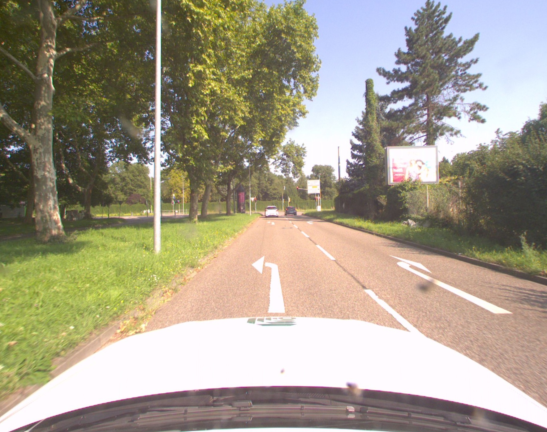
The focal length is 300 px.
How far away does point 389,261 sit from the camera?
7.88 m

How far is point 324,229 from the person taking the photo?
1826cm

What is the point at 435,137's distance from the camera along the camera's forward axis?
24.2 meters

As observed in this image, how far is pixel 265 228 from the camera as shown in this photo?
20.6 m

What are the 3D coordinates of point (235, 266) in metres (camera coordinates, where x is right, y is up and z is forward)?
(-0.93, -1.23, 7.44)

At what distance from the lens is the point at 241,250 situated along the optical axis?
10.0 m

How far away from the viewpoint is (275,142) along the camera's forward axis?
110 feet

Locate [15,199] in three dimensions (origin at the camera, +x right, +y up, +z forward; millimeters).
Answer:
(-31032, 1962, 35476)

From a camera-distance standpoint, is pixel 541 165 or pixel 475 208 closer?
pixel 541 165

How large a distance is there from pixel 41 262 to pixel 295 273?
525 centimetres

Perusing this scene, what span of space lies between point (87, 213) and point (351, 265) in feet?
132

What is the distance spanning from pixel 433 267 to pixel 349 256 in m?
2.26

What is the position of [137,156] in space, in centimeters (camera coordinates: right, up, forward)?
(-1809, 777, 3920)

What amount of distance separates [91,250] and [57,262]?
6.43ft

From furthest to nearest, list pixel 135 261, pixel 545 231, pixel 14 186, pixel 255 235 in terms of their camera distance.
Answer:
pixel 14 186
pixel 255 235
pixel 545 231
pixel 135 261

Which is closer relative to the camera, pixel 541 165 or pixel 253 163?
pixel 541 165

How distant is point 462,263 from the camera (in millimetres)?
7556

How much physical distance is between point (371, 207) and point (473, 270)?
1782 centimetres

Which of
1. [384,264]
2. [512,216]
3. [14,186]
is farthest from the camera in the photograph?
[14,186]

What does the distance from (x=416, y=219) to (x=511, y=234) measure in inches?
313

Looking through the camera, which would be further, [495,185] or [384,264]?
[495,185]

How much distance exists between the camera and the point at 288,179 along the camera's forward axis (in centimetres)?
4442

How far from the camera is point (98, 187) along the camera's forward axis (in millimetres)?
43291
